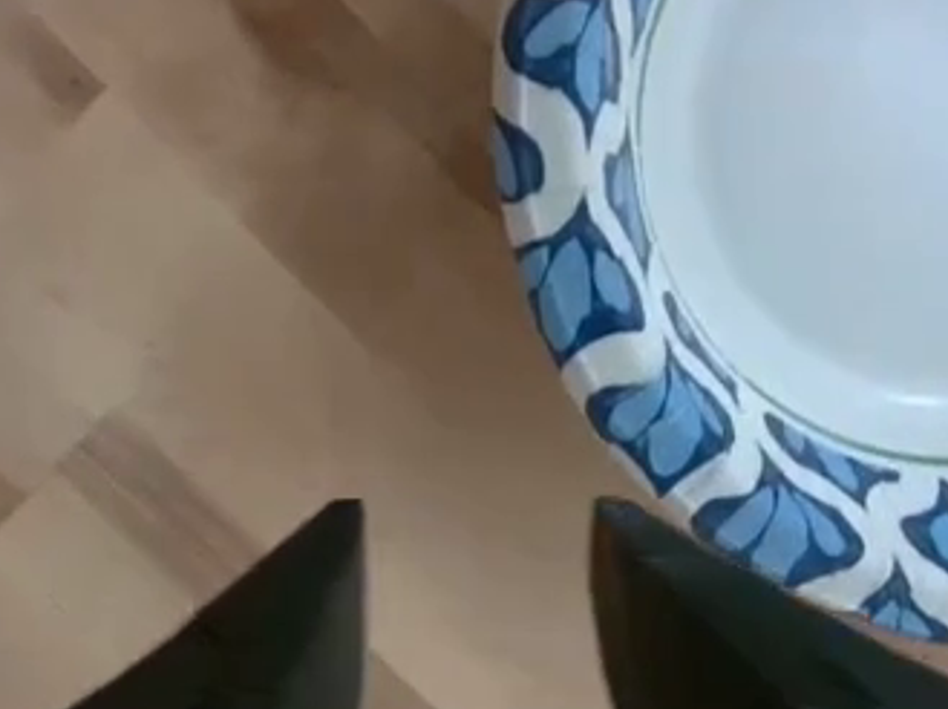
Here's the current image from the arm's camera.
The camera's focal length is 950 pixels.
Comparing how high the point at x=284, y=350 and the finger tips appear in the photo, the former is higher.
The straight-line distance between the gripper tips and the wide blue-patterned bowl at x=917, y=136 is 13.5 centimetres.
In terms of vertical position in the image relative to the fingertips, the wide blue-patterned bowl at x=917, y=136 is further up.
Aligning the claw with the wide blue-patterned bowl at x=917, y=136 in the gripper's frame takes 8.9 centimetres to the right and 3.8 centimetres up.
